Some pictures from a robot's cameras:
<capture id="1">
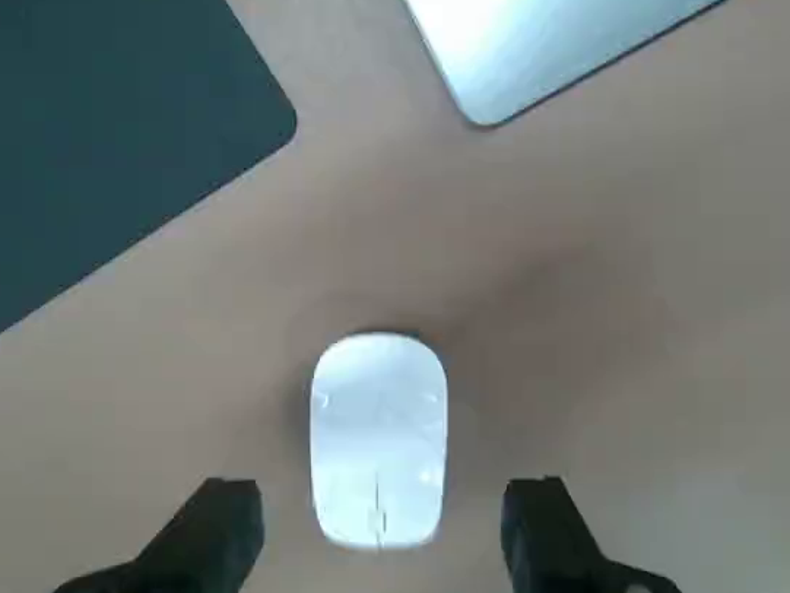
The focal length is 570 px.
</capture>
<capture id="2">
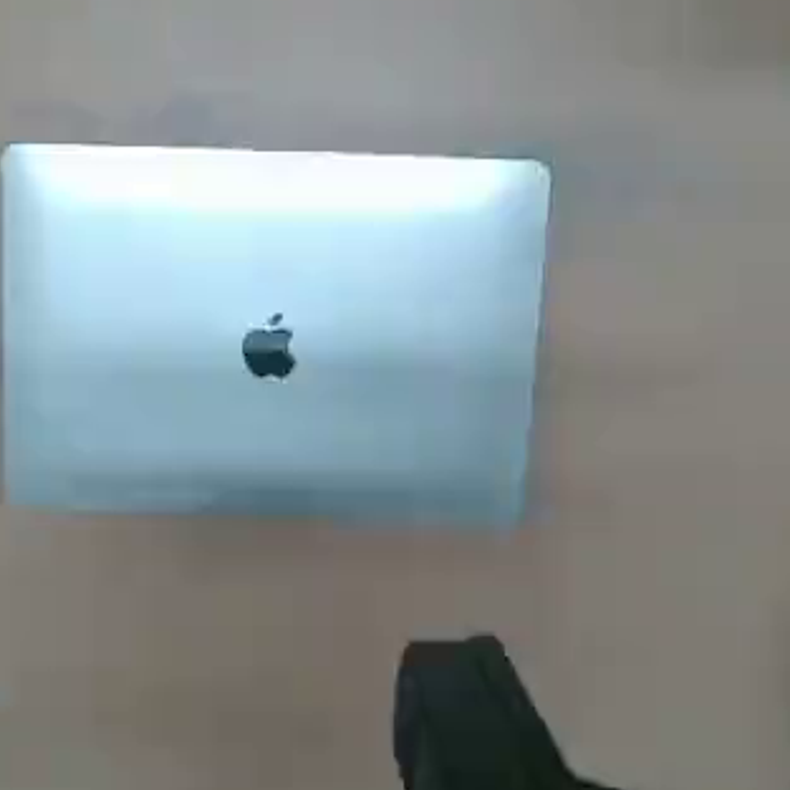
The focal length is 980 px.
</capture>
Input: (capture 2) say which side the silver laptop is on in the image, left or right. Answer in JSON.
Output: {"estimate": "left"}
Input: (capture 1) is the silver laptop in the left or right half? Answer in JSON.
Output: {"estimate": "right"}
